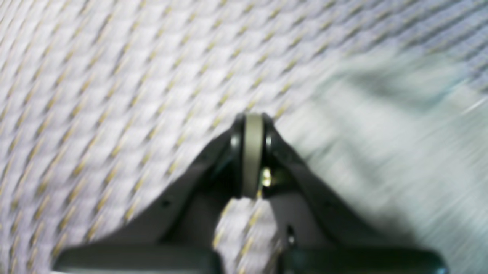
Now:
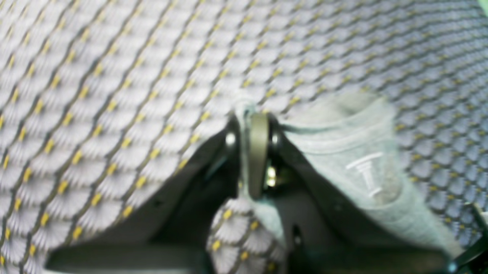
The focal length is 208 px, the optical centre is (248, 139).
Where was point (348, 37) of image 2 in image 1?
out of view
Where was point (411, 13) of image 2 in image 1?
out of view
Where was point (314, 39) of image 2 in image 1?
out of view
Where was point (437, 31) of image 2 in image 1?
out of view
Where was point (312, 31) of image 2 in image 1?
out of view
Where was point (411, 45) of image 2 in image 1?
out of view
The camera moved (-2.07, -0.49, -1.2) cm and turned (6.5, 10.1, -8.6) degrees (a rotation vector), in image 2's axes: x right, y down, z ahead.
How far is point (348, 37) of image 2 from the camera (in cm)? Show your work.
In image 1: out of view, so can't triangulate
Depth by eye ≈ 25.6 cm
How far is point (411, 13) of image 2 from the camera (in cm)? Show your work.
In image 1: out of view, so can't triangulate
Depth by eye ≈ 28.9 cm
